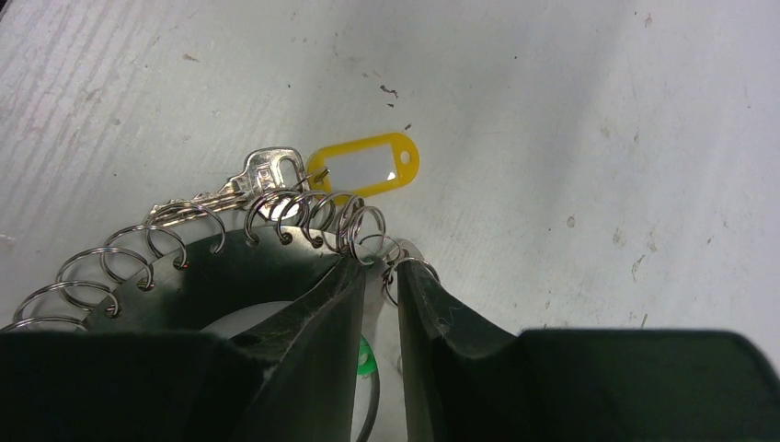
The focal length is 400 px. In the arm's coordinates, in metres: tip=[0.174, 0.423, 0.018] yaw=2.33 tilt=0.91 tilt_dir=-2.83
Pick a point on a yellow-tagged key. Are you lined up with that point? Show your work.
Yellow-tagged key: at (372, 165)
Going straight down, the gripper lands at: (364, 264)
Gap right in the image: about 0.004 m
Gap up in the image: about 0.039 m
Image right, in the arm's axes = (cos(yaw), sin(yaw)) = (cos(2.33), sin(2.33)) = (-0.688, 0.725)
Image up, in the arm's axes = (-sin(yaw), cos(yaw)) = (-0.725, -0.688)
Move = gap right * image right + gap up * image up = 0.004 * (-0.688, 0.725) + 0.039 * (-0.725, -0.688) = (-0.031, -0.024) m
New position = tip + move = (0.174, 0.423) + (-0.031, -0.024) = (0.143, 0.399) m
Length of the move = sqrt((-0.031)^2 + (-0.024)^2) = 0.039 m
Lined up (within 0.02 m)? 0.039 >= 0.02, so no
